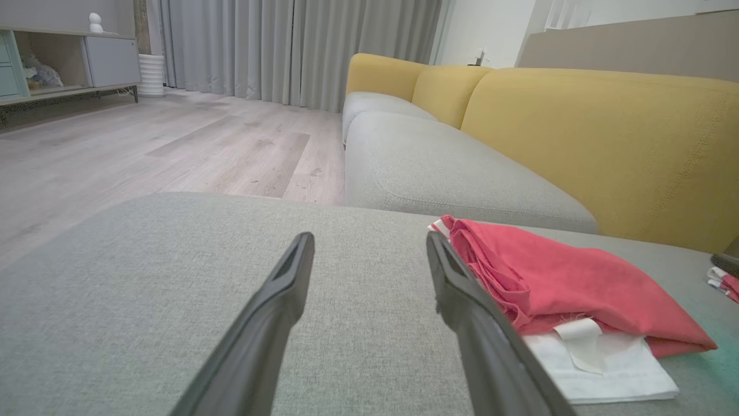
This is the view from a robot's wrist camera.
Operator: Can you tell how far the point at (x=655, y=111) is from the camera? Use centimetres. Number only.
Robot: 59.5
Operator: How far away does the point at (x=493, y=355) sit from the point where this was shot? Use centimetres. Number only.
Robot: 6.2
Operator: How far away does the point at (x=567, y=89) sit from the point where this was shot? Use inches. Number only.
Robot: 34.0
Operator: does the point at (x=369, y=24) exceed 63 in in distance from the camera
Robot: yes
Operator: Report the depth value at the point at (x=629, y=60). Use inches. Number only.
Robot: 38.0
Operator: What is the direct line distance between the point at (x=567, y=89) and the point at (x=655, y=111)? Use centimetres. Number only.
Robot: 31.9
